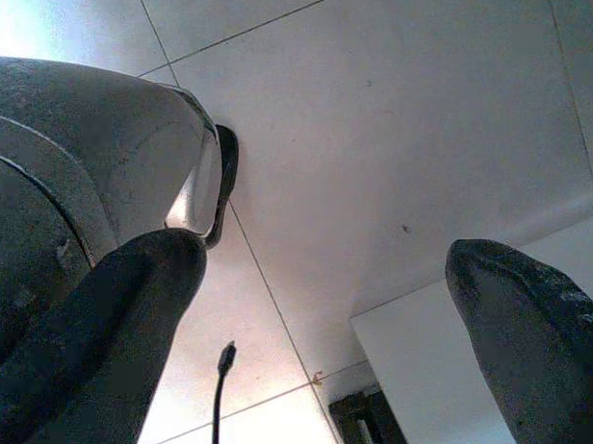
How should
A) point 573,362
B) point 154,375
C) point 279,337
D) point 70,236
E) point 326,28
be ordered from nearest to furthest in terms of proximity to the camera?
1. point 573,362
2. point 154,375
3. point 70,236
4. point 326,28
5. point 279,337

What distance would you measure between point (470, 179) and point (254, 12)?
42.0 centimetres

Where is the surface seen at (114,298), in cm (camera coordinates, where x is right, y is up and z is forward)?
(-3.1, -1.3, 6.6)

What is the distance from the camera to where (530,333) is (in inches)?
2.74

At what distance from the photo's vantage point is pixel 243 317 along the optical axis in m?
0.67

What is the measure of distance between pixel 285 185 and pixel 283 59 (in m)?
0.19

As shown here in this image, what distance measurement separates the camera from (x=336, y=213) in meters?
0.64

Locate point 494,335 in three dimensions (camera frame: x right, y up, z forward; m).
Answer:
(0.042, -0.024, 0.082)

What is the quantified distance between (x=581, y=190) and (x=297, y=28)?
534mm

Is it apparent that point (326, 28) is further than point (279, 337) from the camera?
No

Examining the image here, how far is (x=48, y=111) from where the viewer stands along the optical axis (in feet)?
0.40

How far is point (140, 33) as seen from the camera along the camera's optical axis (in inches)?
21.43

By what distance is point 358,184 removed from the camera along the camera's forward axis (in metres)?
0.63

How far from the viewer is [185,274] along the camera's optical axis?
93mm

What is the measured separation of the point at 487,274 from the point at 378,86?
555 mm

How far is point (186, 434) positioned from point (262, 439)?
0.14 m

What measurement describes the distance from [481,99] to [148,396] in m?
0.66

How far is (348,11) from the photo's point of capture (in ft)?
1.84

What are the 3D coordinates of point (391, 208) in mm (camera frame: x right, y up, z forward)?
(157, 23, 646)

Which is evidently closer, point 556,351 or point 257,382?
point 556,351

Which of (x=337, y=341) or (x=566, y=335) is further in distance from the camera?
(x=337, y=341)

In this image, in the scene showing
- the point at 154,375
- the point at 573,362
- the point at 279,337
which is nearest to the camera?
the point at 573,362

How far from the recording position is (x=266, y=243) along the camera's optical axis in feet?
2.09
